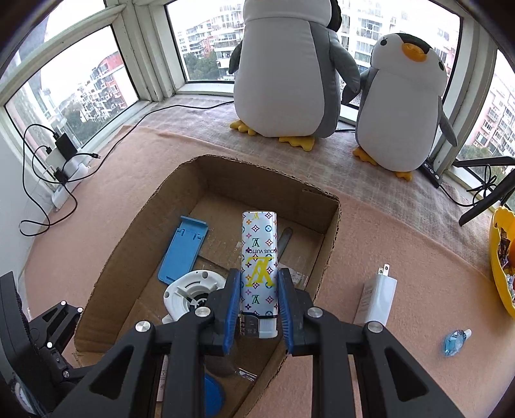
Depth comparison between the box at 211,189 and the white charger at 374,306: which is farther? the box
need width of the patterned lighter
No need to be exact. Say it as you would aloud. two centimetres
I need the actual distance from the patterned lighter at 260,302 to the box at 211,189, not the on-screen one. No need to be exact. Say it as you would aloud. eighteen centimetres
